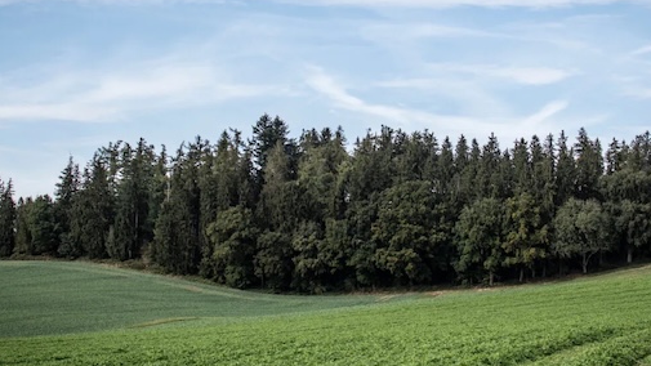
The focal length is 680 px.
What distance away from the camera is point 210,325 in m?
43.6

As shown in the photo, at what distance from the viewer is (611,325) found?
25.9 metres

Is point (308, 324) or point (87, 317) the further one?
point (87, 317)

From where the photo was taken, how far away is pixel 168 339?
104ft

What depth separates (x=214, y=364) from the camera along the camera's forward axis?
23.7 m

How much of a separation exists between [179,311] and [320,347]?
38.6 metres

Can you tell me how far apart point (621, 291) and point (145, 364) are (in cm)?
3202

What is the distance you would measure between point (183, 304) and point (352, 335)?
41289mm

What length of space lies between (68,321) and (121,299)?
48.0 ft

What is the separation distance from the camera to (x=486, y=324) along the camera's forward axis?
104 feet

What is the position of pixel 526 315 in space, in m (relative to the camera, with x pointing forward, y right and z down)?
(35.00, 10.38, 6.80)

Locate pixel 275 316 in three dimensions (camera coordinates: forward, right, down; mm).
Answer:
(51742, -3748, 9998)

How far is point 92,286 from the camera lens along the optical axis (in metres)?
77.0

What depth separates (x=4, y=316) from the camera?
5715 cm

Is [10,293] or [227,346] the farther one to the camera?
[10,293]

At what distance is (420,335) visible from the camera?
28.1 meters

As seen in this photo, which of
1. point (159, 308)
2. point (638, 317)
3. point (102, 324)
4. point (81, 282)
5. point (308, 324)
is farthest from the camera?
point (81, 282)

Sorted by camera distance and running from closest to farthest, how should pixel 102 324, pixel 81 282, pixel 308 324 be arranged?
pixel 308 324 → pixel 102 324 → pixel 81 282

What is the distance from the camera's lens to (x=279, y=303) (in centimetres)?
7459

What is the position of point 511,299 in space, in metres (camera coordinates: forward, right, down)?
(47.55, 13.02, 8.15)

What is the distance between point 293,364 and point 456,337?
24.0ft

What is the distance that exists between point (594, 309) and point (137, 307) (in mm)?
42880

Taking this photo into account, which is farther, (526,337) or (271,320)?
(271,320)
